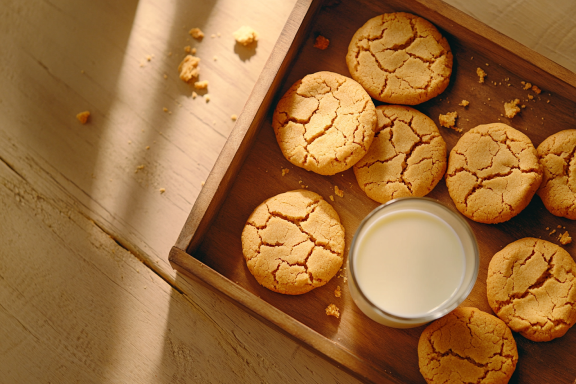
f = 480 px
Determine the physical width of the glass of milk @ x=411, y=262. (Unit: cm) Roughly 8.2 centimeters
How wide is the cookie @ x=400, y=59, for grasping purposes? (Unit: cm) Roughly 7.2 centimeters
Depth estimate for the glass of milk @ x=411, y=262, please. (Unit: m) Roughly 0.287 meters
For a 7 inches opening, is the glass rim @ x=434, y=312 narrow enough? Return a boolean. True
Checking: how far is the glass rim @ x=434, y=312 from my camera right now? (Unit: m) Roughly 0.278 meters
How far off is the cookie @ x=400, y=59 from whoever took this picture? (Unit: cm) Roughly 33.0 centimeters
